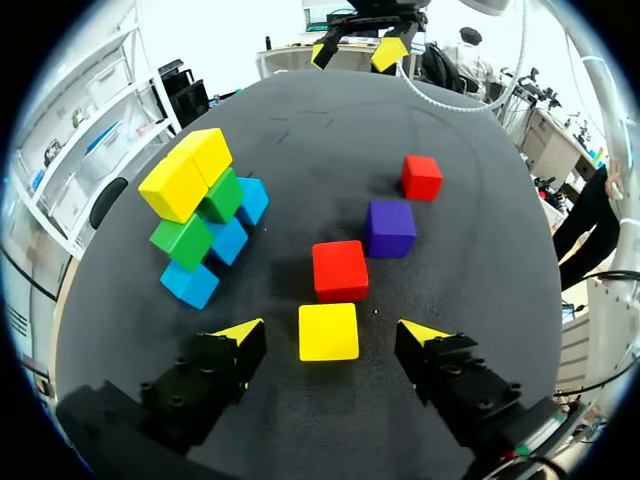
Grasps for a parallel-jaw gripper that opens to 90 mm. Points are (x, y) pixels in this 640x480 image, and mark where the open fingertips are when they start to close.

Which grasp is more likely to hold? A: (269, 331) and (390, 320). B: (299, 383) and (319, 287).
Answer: A

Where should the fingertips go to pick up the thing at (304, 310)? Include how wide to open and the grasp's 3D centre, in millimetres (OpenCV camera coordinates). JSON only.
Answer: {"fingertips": [[289, 336], [372, 334]], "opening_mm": 52, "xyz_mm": [1, 57, 122]}

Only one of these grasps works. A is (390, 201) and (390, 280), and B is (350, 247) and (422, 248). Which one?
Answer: A

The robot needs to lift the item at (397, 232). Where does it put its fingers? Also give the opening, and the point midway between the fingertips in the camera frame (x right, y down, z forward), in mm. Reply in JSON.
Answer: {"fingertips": [[364, 210], [410, 267]], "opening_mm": 60, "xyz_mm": [44, -6, 157]}

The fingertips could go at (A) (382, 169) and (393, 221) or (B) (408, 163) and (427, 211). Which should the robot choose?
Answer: B

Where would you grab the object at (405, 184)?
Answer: [[401, 163], [418, 209]]

